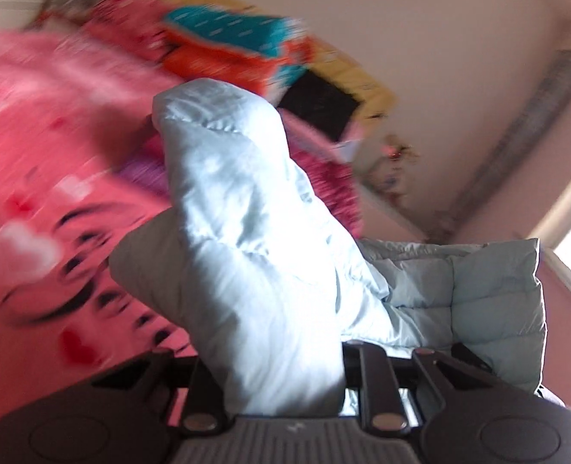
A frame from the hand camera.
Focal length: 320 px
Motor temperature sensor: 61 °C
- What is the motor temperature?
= 61 °C
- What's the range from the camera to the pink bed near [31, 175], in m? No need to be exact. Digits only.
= 0.4
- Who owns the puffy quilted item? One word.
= Unknown
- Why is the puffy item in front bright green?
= It isn't bright green; it is a pale bluish-white.
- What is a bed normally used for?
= Sleeping or resting on
